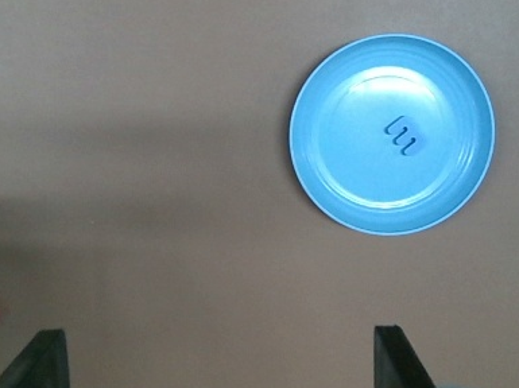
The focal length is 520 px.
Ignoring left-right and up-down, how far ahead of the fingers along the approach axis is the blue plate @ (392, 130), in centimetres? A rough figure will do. approximately 36cm
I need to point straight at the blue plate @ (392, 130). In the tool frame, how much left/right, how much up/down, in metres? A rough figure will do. right: 0.15m, then up: 0.03m
